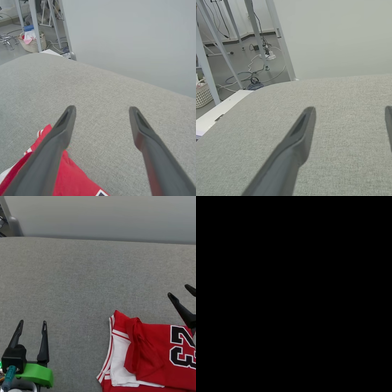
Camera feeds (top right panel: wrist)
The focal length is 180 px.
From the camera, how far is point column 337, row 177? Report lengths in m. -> 0.208
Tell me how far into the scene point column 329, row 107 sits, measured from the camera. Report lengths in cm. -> 33.0
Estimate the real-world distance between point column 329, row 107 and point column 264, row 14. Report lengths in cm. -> 262.9
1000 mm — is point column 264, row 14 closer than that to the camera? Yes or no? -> No.
